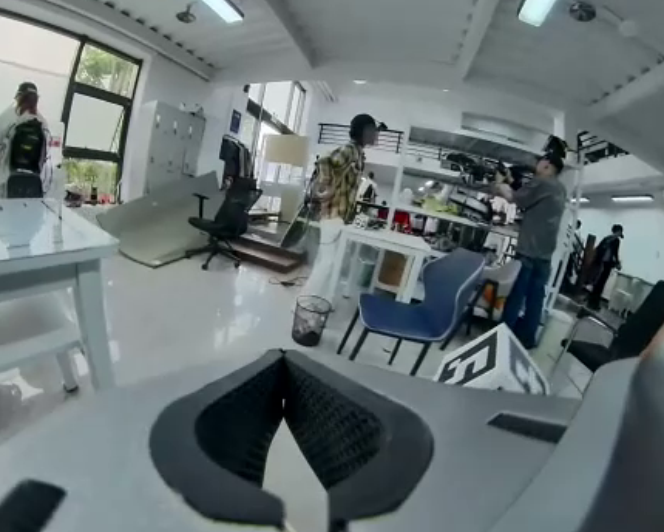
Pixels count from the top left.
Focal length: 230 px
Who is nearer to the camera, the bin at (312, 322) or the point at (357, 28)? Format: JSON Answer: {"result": "bin at (312, 322)"}
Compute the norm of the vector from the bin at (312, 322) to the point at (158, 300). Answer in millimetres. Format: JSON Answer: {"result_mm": 1145}
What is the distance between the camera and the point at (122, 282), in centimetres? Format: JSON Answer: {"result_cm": 144.3}
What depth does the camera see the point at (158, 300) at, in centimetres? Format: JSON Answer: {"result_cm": 142.5}
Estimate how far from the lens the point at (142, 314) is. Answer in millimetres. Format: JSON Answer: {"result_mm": 1224}
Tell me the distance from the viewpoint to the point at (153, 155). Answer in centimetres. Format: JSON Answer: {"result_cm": 215.8}
